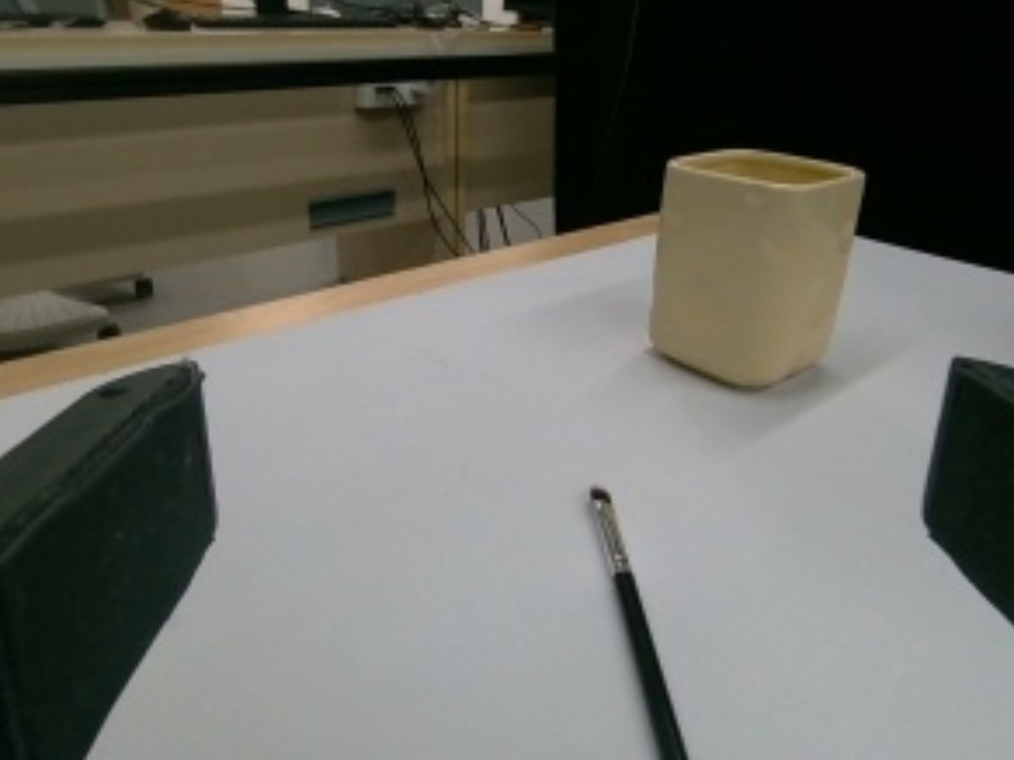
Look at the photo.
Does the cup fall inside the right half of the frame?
yes
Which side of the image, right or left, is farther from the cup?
left
